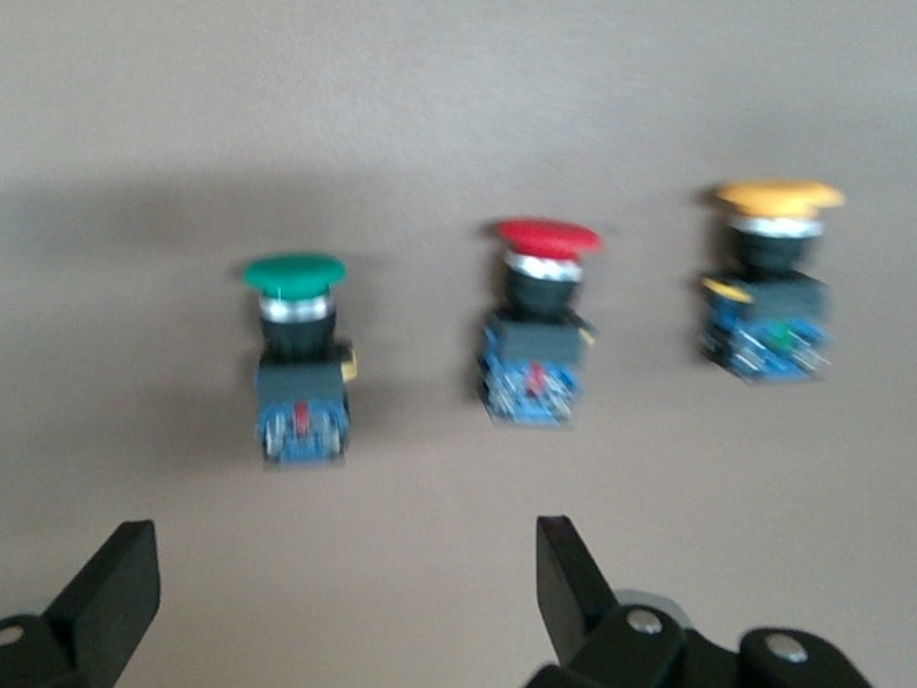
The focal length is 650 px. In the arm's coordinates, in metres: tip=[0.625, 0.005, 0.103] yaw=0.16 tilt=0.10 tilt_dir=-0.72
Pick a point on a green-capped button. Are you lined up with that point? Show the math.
Green-capped button: pixel (298, 359)
Going straight down, the gripper lands at: (345, 412)
Gap right in the picture ≈ -0.017 m
Gap up in the picture ≈ 0.019 m
Picture right, in the arm's axes = (cos(yaw), sin(yaw)) = (cos(0.16), sin(0.16)) = (0.987, 0.159)
Picture up, in the arm's axes = (-sin(yaw), cos(yaw)) = (-0.159, 0.987)
Move = gap right × picture right + gap up × picture up = -0.017 × (0.987, 0.159) + 0.019 × (-0.159, 0.987) = (-0.020, 0.016) m
Goal = tip + move = (0.625, 0.005) + (-0.020, 0.016) = (0.605, 0.021) m
Distance to move = √((-0.020)² + 0.016²) = 0.026 m
Lined up (within 0.02 m)? 0.026 ≥ 0.02, so no
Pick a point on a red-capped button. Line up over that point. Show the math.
Red-capped button: pixel (539, 334)
Going straight down, the gripper lands at: (345, 412)
Gap right in the picture ≈ 0.074 m
Gap up in the picture ≈ 0.028 m
Picture right, in the arm's axes = (cos(yaw), sin(yaw)) = (cos(0.16), sin(0.16)) = (0.987, 0.159)
Picture up, in the arm's axes = (-sin(yaw), cos(yaw)) = (-0.159, 0.987)
Move = gap right × picture right + gap up × picture up = 0.074 × (0.987, 0.159) + 0.028 × (-0.159, 0.987) = (0.069, 0.039) m
Goal = tip + move = (0.625, 0.005) + (0.069, 0.039) = (0.694, 0.044) m
Distance to move = √(0.069² + 0.039²) = 0.079 m
Lined up to begin with (within 0.02 m)? 0.079 ≥ 0.02, so no
